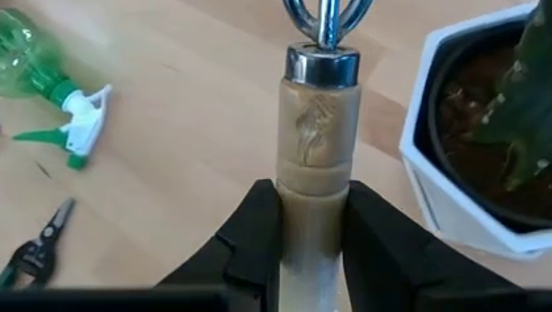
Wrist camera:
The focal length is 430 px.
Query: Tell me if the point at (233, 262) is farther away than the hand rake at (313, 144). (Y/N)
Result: N
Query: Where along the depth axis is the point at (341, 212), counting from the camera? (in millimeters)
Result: The depth is 98 millimeters.
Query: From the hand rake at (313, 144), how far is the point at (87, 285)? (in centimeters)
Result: The distance is about 37.7 centimeters.
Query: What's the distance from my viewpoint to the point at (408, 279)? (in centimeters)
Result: 6.4 centimeters or so.
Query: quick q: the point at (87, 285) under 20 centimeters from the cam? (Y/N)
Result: N
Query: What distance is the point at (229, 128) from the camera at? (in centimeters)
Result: I'd say 41.5 centimeters.
